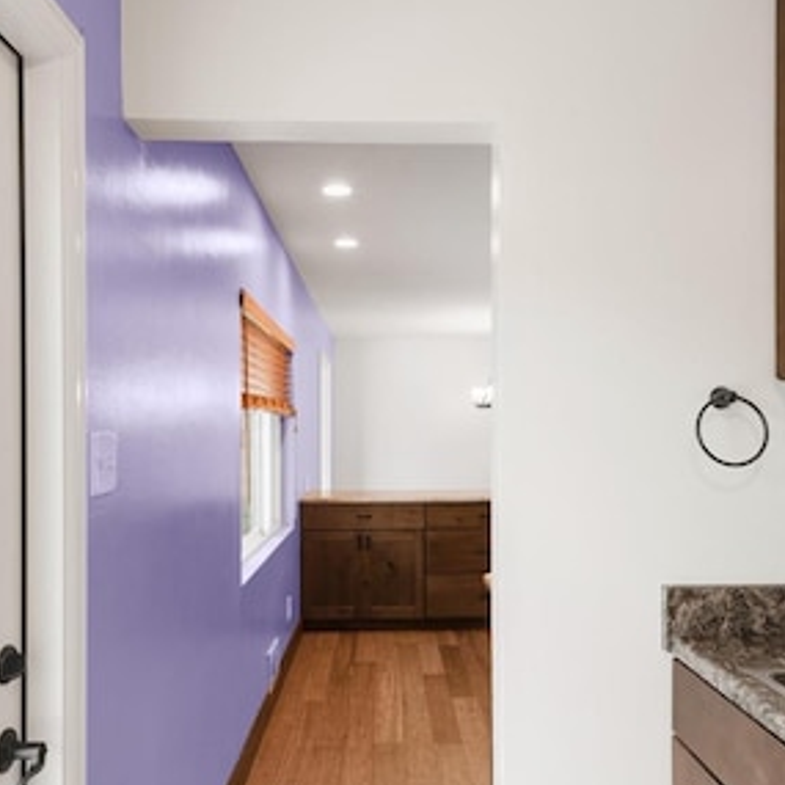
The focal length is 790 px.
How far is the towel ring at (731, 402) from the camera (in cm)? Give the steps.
Edges: (729, 386), (729, 469)
True size ~ 17.3 cm
Size in the image = 469 - 386 = 83 px
Distance from the camera = focal length * true size / size in the image = 790 * 17.3 / 83 = 164.7 cm
